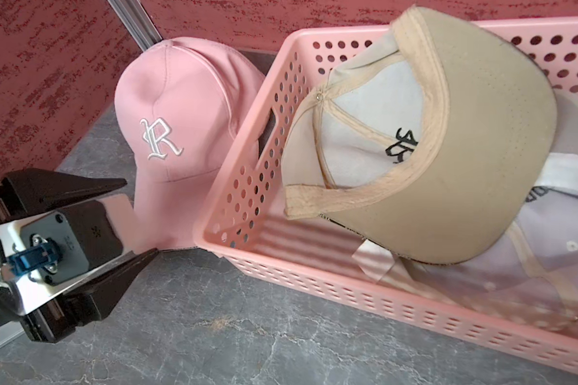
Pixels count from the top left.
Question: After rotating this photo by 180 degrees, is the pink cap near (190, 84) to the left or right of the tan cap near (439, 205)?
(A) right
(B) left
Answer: (A) right

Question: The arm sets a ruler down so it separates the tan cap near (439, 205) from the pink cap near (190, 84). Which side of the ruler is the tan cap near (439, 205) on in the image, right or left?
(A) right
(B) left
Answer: (A) right

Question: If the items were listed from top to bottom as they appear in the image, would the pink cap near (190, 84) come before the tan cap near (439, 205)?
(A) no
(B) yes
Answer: (B) yes

